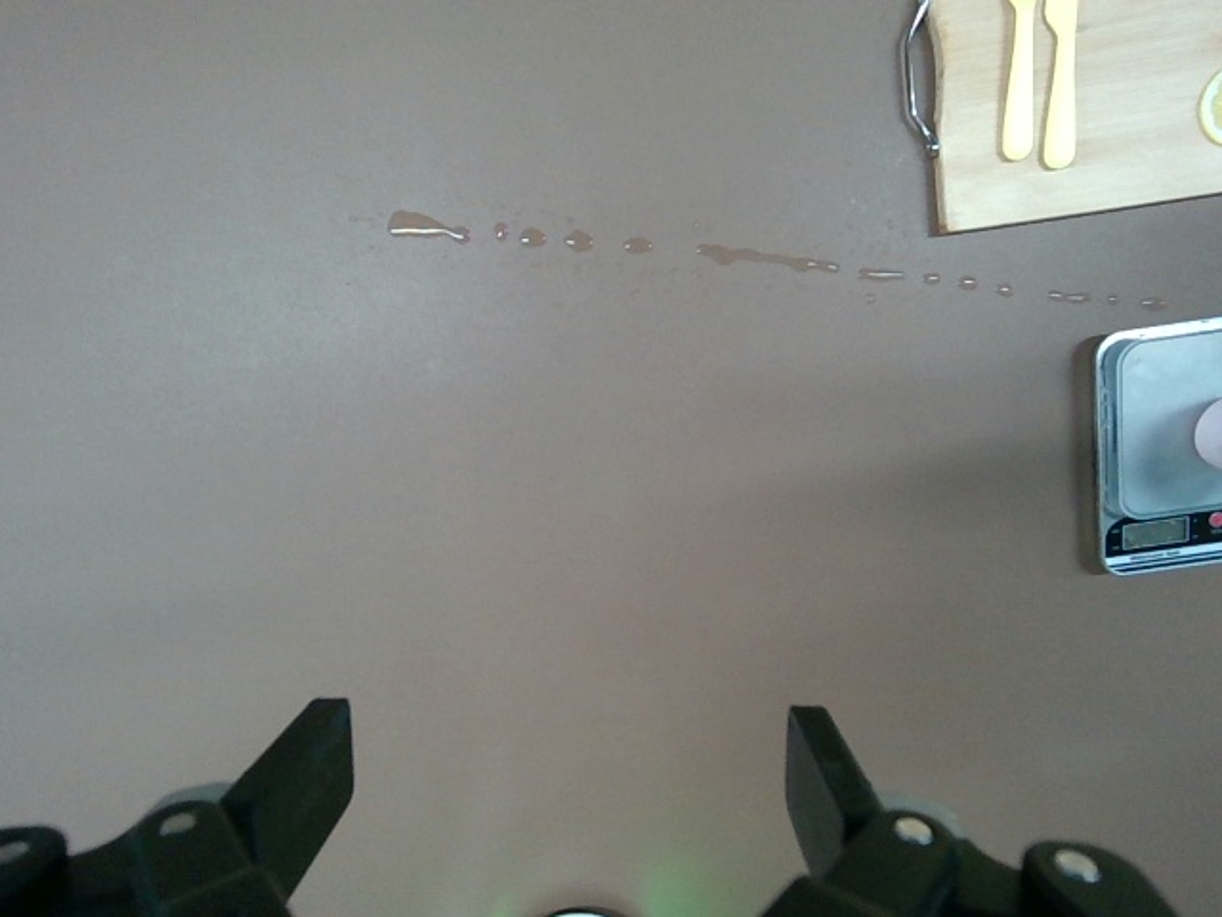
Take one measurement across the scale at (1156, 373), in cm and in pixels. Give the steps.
Actual span ≈ 20.1 cm
Opposite edges: (1158, 327), (1158, 568)
Apparent span = 568 − 327 = 241 px
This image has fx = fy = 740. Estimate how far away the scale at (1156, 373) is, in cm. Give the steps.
Depth = focal length × actual span / apparent span = 740 × 20.1 / 241 = 61.7 cm
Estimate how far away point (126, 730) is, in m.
0.662
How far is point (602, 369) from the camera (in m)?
0.604
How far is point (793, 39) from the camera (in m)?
0.556
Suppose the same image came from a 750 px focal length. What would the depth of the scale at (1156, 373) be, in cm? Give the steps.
Depth = focal length × actual span / apparent span = 750 × 20.1 / 241 = 62.6 cm
